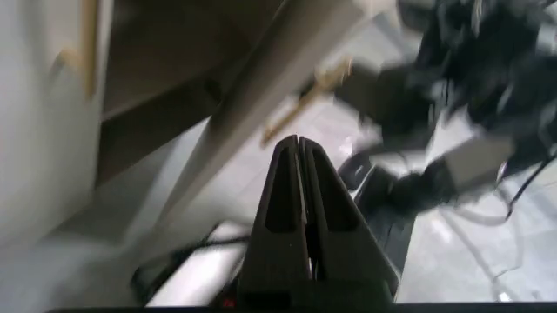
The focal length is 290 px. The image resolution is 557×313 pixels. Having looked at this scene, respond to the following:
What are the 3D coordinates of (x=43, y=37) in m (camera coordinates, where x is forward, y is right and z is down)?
(0.207, -0.174, -0.090)

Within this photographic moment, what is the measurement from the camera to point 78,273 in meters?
0.613

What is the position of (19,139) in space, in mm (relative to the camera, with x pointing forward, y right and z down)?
(286, -265, -20)

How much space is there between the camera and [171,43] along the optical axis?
19.26 inches

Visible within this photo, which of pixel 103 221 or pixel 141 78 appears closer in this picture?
pixel 141 78

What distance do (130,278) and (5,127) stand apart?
52.5 cm

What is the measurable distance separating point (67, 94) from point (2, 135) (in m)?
0.066

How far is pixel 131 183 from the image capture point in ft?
2.423

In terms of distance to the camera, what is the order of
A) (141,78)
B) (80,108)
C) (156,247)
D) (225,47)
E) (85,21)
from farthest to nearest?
1. (156,247)
2. (225,47)
3. (141,78)
4. (80,108)
5. (85,21)

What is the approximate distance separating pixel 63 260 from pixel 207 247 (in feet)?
1.093

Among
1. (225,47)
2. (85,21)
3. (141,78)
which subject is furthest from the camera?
(225,47)

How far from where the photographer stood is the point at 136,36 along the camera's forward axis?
18.09 inches

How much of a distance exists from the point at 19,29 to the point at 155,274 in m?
0.457

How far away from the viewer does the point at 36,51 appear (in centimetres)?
21.3

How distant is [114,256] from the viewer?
0.661 metres

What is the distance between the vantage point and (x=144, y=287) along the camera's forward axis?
20.24 inches

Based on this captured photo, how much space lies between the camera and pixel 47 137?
1.048 ft

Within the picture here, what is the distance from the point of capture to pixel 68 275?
0.602m

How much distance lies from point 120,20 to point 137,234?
0.495 meters

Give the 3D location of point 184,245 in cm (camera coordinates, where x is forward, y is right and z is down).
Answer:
(76.5, -25.2, 23.5)

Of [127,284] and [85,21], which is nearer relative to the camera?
[85,21]

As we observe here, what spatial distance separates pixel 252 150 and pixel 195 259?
530 mm

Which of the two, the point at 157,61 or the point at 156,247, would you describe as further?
the point at 156,247
